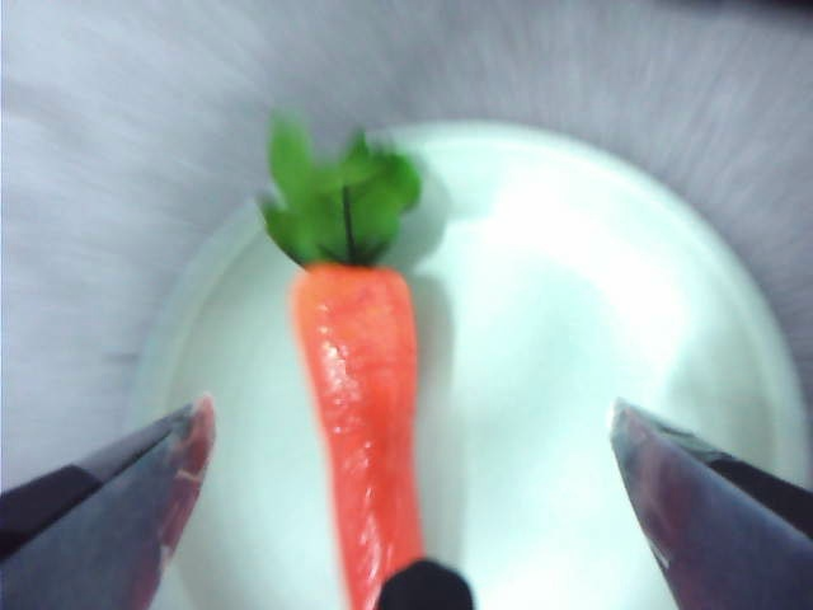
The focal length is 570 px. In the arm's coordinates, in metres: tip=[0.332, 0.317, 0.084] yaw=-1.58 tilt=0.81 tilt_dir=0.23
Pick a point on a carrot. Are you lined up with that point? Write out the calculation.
Carrot: at (332, 216)
Going straight down, the gripper lands at: (459, 453)
Offset right in the image ≈ -0.028 m
Offset up in the image ≈ 0.061 m
Image right, in the arm's axes = (cos(yaw), sin(yaw)) = (cos(-1.58), sin(-1.58)) = (-0.009, -1.000)
Image up, in the arm's axes = (-sin(yaw), cos(yaw)) = (1.000, -0.009)
Move = offset right * image right + offset up * image up = -0.028 * (-0.009, -1.000) + 0.061 * (1.000, -0.009) = (0.061, 0.027) m
Target = tip + move = (0.332, 0.317) + (0.061, 0.027) = (0.393, 0.344) m
Distance to move = sqrt(0.061^2 + 0.027^2) = 0.067 m
Lined up (within 0.02 m)? 0.067 >= 0.02, so no
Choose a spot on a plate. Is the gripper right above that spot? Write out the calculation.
Plate: at (572, 289)
Going straight down, the gripper lands at: (459, 453)
Offset right in the image ≈ 0.041 m
Offset up in the image ≈ 0.052 m
Image right, in the arm's axes = (cos(yaw), sin(yaw)) = (cos(-1.58), sin(-1.58)) = (-0.009, -1.000)
Image up, in the arm's axes = (-sin(yaw), cos(yaw)) = (1.000, -0.009)
Move = offset right * image right + offset up * image up = 0.041 * (-0.009, -1.000) + 0.052 * (1.000, -0.009) = (0.052, -0.041) m
Target = tip + move = (0.332, 0.317) + (0.052, -0.041) = (0.384, 0.276) m
Distance to move = sqrt(0.052^2 + (-0.041)^2) = 0.066 m
Lined up (within 0.02 m)? 0.066 >= 0.02, so no
